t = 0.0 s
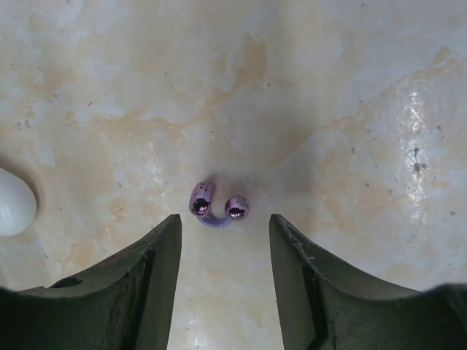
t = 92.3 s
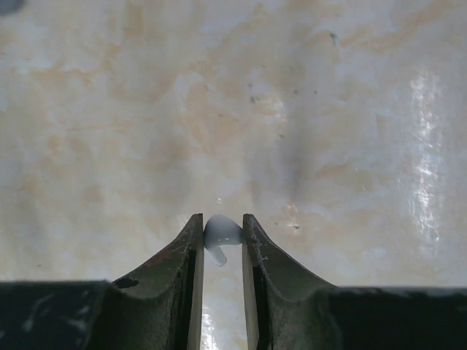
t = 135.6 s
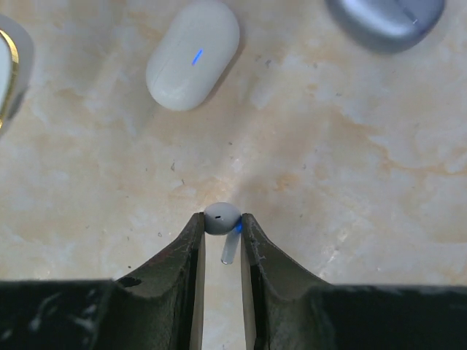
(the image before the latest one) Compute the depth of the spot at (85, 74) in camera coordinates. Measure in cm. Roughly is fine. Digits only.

21

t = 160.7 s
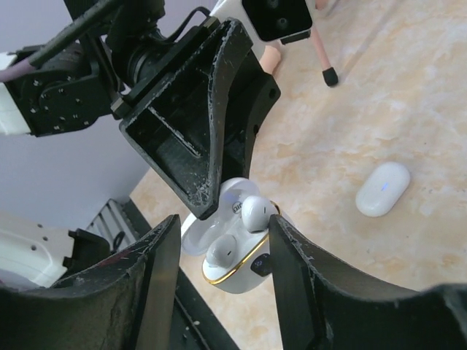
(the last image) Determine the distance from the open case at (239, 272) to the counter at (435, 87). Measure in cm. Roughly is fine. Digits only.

36

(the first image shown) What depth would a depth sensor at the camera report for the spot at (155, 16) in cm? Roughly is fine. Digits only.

15

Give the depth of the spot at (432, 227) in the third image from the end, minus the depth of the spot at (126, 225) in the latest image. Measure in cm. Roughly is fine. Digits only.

-50

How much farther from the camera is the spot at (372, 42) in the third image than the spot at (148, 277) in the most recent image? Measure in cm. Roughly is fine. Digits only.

10

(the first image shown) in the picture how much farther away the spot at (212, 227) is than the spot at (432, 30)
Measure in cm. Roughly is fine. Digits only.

5

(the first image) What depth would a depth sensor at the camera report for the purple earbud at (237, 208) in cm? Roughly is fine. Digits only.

15

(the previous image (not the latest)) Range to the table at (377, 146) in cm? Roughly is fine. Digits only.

19

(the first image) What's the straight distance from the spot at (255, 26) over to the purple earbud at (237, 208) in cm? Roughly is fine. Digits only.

8

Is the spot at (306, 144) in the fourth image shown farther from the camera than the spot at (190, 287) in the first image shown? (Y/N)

Y.

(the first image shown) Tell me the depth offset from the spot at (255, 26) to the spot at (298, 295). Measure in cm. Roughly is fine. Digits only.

-5

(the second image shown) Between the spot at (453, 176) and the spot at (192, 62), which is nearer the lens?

spot at (453, 176)

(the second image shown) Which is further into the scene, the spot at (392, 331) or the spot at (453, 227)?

spot at (453, 227)

